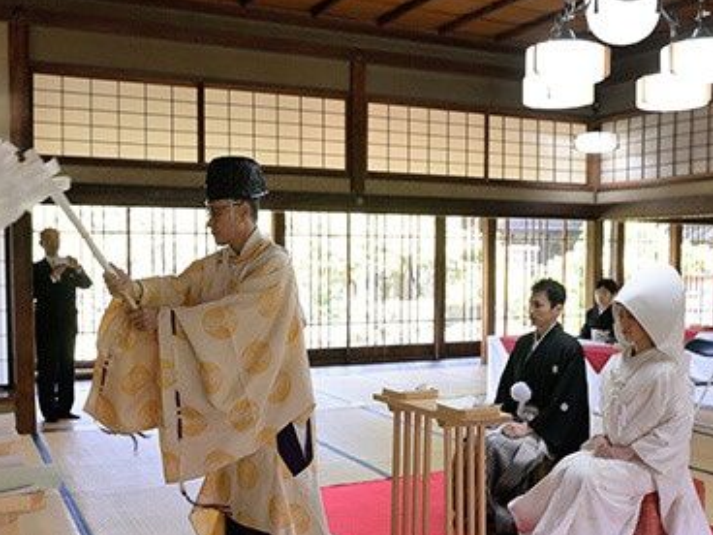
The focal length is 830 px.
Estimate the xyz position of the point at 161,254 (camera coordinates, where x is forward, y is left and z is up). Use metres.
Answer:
(10.16, 2.39, 0.15)

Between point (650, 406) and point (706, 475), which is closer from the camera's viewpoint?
point (650, 406)

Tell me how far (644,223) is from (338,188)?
4693 millimetres

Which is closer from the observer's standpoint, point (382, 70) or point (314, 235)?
point (382, 70)

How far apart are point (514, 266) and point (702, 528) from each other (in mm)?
8317

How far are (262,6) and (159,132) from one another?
61.7 inches

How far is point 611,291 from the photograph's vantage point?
25.6 feet

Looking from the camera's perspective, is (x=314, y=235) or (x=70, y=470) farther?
(x=314, y=235)

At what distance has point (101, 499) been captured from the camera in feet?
14.8

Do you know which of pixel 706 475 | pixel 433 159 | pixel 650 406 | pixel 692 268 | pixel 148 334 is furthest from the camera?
pixel 692 268

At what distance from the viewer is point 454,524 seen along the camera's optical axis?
3319 millimetres

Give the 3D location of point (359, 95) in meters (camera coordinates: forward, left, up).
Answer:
(8.86, -0.03, 1.81)

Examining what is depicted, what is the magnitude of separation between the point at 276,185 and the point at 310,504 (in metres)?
5.96

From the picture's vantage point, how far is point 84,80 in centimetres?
770

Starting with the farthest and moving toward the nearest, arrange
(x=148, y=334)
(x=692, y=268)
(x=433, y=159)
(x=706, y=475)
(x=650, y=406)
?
1. (x=692, y=268)
2. (x=433, y=159)
3. (x=706, y=475)
4. (x=650, y=406)
5. (x=148, y=334)

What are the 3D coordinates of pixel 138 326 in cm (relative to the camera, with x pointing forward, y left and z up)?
(266, 70, -19)

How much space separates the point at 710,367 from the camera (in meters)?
7.39

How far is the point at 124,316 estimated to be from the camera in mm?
2648

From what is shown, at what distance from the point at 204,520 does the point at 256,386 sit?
0.77 metres

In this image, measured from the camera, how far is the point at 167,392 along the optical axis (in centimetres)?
257

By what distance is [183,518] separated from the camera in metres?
4.18

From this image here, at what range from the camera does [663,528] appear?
11.1 ft

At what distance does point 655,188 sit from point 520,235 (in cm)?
243
